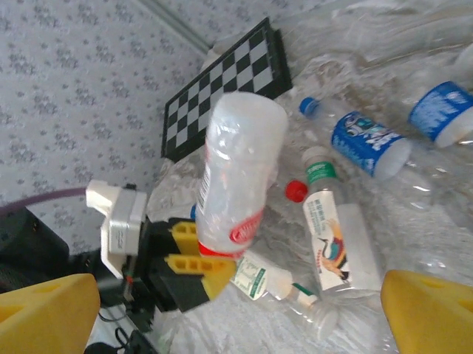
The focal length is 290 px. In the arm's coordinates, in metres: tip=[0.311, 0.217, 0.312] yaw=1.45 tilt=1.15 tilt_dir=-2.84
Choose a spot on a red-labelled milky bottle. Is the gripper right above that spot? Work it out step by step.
Red-labelled milky bottle: at (238, 169)
Where the gripper would land: (441, 325)
Error right in the image ≈ -0.045 m
Error up in the image ≈ 0.088 m
Image right, in the arm's axes = (cos(yaw), sin(yaw)) = (cos(1.45), sin(1.45)) = (0.121, 0.993)
Image up, in the arm's axes = (-sin(yaw), cos(yaw)) = (-0.993, 0.121)
Move = error right · image right + error up · image up = -0.045 · (0.121, 0.993) + 0.088 · (-0.993, 0.121) = (-0.093, -0.034) m
New position = tip + move = (0.311, 0.217) + (-0.093, -0.034) = (0.218, 0.183) m
Distance to move = √((-0.093)² + (-0.034)²) = 0.099 m
Lined up (within 0.02 m)? 0.099 ≥ 0.02, so no
